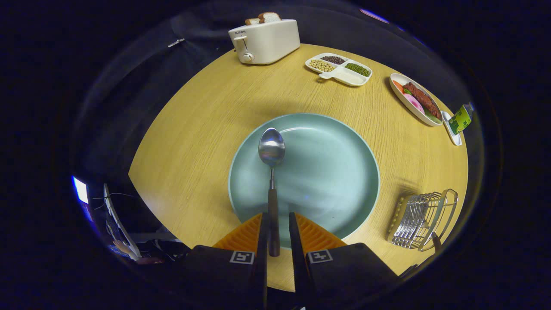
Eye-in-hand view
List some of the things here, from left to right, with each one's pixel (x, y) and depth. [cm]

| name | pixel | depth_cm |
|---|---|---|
| light green round plate | [328, 174] | 18.7 |
| white divided tray | [344, 75] | 24.6 |

